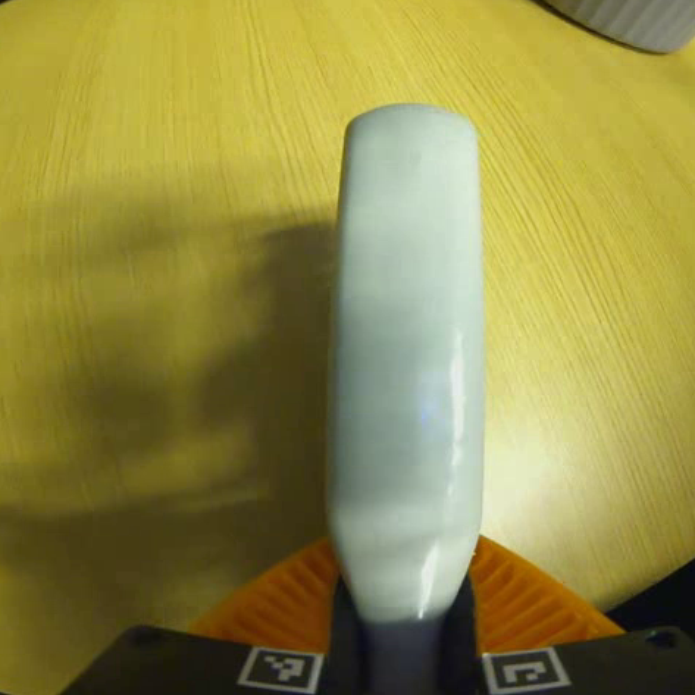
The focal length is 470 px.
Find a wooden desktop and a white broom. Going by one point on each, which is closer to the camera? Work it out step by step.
Wooden desktop: pixel (119, 225), depth ≈ 20.3 cm
White broom: pixel (407, 343), depth ≈ 10.5 cm
Comparison: 10.5 < 20.3
Closer to the camera: white broom
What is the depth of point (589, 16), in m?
0.284
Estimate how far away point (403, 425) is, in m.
0.101
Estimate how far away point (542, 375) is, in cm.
21.3
